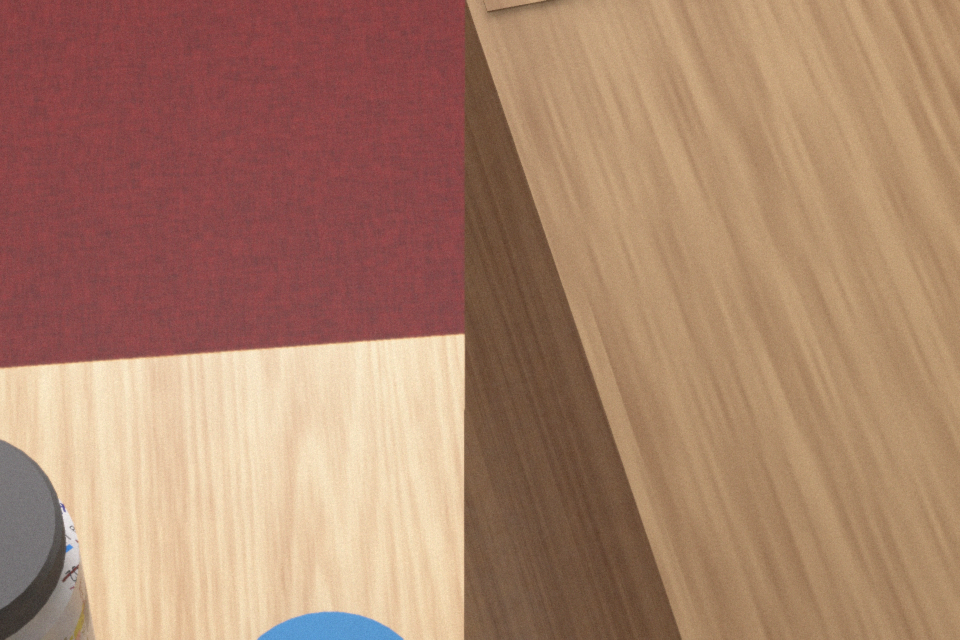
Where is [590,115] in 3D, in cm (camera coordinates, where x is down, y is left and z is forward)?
(-4.3, -2.3, 67.0)

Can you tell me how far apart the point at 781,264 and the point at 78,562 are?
14.88 inches

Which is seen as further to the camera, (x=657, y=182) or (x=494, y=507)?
(x=494, y=507)

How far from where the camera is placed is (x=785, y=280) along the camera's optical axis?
644 mm

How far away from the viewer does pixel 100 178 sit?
2196mm

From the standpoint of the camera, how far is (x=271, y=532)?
3.697ft

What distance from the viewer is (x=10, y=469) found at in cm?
96.3

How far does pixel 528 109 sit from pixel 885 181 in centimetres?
7.6

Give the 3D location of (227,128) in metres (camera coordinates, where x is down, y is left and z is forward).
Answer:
(-0.133, 0.176, 2.223)

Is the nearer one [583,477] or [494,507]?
[583,477]

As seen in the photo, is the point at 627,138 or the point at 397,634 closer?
the point at 627,138

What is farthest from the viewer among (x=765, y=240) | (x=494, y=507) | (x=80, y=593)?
(x=80, y=593)

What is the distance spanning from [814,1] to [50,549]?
352 mm

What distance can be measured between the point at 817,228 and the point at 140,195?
61.65 inches

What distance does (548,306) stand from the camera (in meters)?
0.664

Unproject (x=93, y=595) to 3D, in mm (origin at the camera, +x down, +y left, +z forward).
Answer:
(96, 134, 1111)

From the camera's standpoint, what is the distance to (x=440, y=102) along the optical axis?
2239mm

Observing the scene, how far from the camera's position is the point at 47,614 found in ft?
3.126

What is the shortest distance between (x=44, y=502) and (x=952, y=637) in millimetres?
422

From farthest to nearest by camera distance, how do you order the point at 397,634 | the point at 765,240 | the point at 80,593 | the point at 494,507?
the point at 397,634 → the point at 80,593 → the point at 494,507 → the point at 765,240

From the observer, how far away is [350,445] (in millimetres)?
1149

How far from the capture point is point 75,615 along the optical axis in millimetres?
970

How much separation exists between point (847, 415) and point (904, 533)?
0.029 metres
